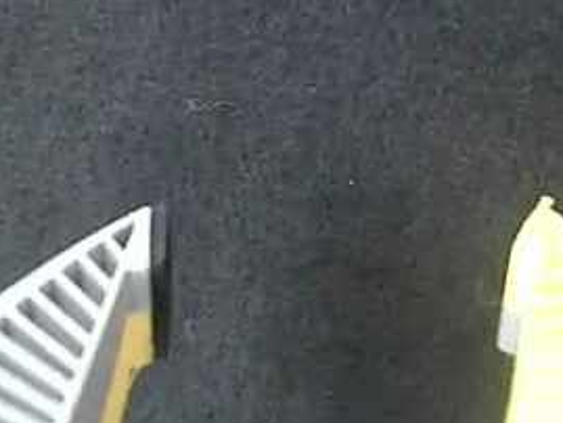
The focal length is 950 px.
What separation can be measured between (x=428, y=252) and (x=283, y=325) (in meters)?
0.03

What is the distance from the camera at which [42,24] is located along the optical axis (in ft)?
0.58

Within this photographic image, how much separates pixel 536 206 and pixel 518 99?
2.0 centimetres

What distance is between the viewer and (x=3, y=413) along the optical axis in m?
0.09

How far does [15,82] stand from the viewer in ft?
0.58

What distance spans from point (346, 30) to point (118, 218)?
0.06 metres

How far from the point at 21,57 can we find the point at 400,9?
7.3cm

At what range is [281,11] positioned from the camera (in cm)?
18.0

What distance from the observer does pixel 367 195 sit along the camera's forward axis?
0.580ft

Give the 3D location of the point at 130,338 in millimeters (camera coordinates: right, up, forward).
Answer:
(-18, -15, 114)

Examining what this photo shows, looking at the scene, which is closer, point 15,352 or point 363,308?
point 15,352

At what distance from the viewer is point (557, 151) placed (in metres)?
0.18

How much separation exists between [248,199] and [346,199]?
0.059 feet

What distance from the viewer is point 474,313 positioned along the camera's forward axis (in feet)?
0.57

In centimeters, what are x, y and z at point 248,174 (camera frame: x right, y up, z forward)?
(-0.6, 0.7, 17.6)

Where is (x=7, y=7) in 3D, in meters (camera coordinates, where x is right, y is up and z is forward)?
(-0.053, 0.039, 0.179)

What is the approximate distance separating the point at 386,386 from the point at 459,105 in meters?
0.05

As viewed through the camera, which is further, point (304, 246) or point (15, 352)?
point (304, 246)

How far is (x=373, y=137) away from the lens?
178 millimetres

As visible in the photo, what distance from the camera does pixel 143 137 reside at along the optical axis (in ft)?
0.58

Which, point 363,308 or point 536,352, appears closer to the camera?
point 536,352
